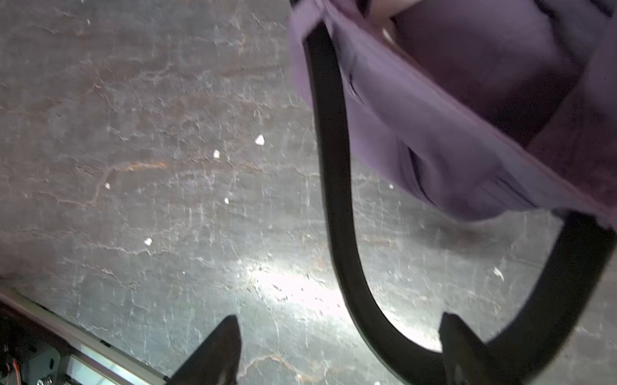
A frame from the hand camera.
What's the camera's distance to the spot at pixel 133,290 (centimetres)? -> 33.5cm
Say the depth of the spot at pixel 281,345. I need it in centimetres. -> 26.8cm
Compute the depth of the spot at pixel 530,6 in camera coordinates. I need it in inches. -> 6.7in
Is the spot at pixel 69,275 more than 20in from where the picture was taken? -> no
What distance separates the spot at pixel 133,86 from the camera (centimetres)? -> 33.4cm
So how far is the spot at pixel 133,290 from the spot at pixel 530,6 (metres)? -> 0.427m
